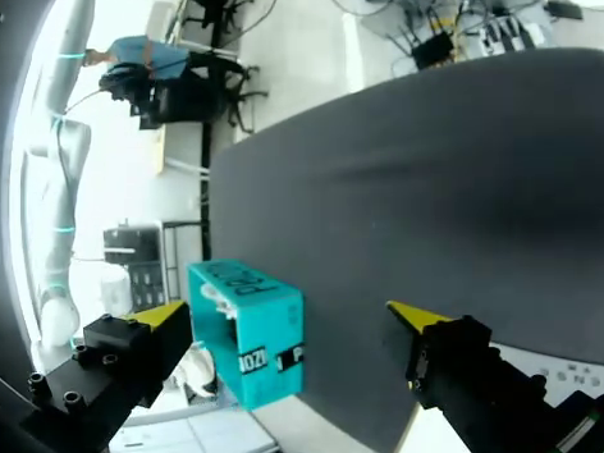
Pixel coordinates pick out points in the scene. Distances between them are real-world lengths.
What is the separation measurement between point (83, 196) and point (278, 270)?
2946 mm

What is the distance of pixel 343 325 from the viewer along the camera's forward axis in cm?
48.8

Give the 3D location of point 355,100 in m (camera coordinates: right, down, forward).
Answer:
(0.095, -0.218, 0.430)

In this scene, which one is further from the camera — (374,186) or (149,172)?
(149,172)

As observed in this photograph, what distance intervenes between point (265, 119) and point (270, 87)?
0.287 metres

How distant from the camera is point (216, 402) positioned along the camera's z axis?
9.013 ft

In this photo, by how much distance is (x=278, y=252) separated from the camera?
2.153 feet

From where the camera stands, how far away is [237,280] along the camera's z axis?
0.651 meters

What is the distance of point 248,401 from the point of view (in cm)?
51.3

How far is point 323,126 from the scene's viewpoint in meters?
0.500

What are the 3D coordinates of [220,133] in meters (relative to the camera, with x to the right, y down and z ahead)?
(-0.956, -1.086, 2.951)

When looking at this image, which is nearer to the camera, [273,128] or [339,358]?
[339,358]

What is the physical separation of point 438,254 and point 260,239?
492 millimetres

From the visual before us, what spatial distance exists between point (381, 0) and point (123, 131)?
3.012 metres

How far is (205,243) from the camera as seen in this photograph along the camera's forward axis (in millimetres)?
3273

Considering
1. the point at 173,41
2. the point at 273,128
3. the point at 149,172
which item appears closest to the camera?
the point at 273,128

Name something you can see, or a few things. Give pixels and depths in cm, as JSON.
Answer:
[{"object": "teal shoebox", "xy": [250, 332], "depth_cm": 50.5}]

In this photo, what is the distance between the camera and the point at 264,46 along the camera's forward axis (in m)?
2.121
